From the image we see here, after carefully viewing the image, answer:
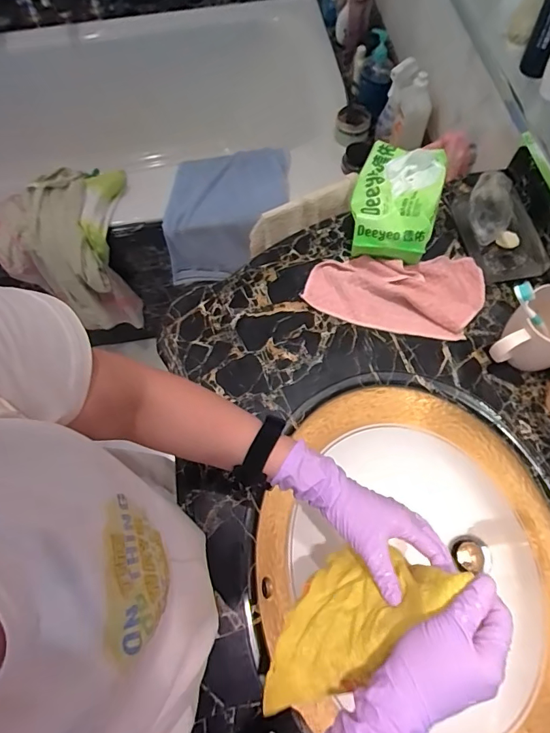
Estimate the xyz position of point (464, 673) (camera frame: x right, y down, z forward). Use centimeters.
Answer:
(13.2, 21.3, 30.1)

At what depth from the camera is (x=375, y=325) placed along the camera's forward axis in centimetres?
62.8

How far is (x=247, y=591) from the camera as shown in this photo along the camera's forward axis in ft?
1.645

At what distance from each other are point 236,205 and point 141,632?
1.023m

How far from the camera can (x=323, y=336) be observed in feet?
2.058

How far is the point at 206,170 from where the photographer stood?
1090 mm

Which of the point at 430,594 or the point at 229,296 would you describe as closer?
the point at 430,594

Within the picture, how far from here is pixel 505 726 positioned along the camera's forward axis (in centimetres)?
51.4

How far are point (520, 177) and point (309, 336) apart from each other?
1.359ft

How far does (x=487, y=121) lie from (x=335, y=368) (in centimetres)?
64.5

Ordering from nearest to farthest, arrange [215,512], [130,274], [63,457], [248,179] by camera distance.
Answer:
[63,457]
[215,512]
[248,179]
[130,274]

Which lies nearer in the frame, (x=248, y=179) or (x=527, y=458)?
(x=527, y=458)

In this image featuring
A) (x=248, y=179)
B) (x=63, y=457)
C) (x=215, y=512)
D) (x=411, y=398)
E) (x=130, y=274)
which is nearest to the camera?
(x=63, y=457)

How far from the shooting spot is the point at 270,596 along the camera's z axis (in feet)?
1.791

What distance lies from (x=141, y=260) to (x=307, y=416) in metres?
0.838

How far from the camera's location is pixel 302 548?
2.029ft

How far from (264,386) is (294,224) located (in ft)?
1.191

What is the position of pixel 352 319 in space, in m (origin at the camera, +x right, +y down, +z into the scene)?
(0.113, -0.068, 0.633)

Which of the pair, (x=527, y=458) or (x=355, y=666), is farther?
(x=527, y=458)

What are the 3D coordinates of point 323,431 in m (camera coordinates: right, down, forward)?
(0.071, 0.097, 0.645)

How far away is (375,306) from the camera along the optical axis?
63.5cm

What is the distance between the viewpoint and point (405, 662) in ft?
1.029

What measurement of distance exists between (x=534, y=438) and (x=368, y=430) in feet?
0.725
